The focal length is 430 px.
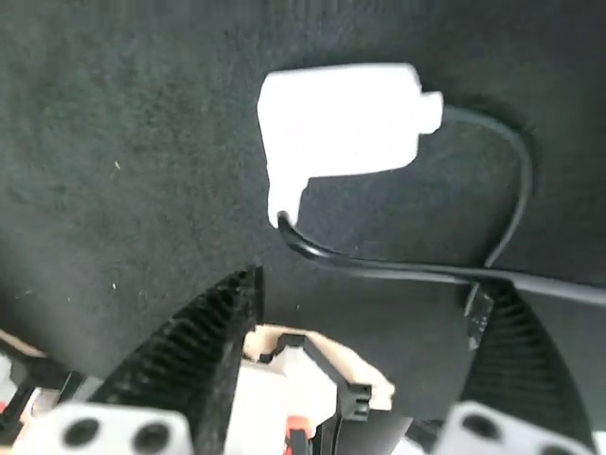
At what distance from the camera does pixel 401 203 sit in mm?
171

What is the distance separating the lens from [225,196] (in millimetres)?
179

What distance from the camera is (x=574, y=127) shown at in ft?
0.467

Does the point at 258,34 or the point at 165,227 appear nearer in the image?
the point at 258,34

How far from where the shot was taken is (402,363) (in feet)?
0.816

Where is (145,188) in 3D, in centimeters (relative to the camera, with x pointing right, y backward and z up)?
(-6.4, -18.1, 1.4)

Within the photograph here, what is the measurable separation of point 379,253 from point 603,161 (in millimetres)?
89

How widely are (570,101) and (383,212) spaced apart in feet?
0.239

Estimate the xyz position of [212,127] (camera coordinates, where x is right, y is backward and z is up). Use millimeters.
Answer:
(-31, -157, 34)

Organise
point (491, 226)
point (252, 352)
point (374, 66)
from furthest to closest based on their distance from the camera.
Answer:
point (252, 352) > point (491, 226) > point (374, 66)

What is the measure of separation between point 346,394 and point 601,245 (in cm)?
14.7

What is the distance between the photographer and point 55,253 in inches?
8.52

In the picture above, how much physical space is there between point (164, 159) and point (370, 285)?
0.110 metres

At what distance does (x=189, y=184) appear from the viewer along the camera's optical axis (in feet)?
0.580

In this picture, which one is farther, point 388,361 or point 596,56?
point 388,361

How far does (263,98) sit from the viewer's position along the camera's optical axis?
136 millimetres

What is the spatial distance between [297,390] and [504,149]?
16.3 centimetres

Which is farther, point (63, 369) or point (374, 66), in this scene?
point (63, 369)

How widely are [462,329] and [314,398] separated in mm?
89

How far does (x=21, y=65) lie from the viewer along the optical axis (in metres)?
0.149

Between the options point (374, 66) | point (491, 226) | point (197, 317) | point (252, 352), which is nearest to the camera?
point (197, 317)

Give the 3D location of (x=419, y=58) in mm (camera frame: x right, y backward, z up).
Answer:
(38, -133, 50)

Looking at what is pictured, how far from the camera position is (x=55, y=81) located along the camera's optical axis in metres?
0.152
